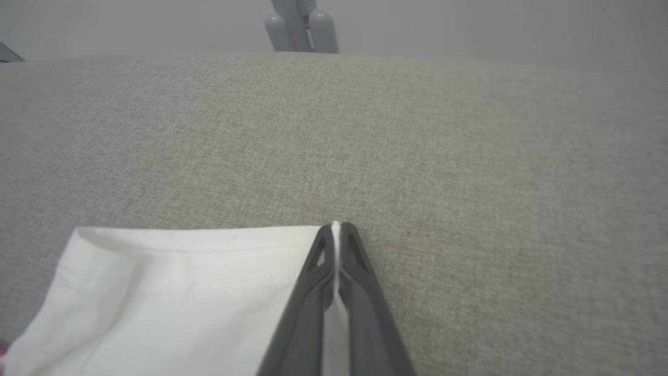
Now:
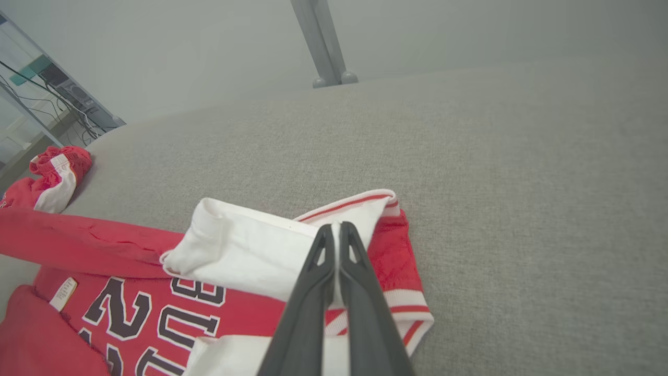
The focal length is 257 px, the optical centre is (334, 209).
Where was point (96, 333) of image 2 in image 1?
out of view
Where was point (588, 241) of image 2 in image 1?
out of view
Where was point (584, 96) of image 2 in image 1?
out of view
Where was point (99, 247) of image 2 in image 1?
out of view
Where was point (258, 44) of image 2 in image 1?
out of view
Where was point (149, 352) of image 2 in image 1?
out of view
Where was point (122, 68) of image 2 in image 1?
out of view
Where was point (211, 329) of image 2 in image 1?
out of view
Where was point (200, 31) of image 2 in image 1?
out of view
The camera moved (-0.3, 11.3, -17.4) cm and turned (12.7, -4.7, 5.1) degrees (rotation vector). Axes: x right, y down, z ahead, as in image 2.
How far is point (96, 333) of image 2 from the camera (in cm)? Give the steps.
Match in image 1: out of view, so can't triangulate
Estimated depth ≈ 20.5 cm
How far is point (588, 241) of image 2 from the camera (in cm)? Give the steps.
Match in image 1: out of view, so can't triangulate
Estimated depth ≈ 14.1 cm
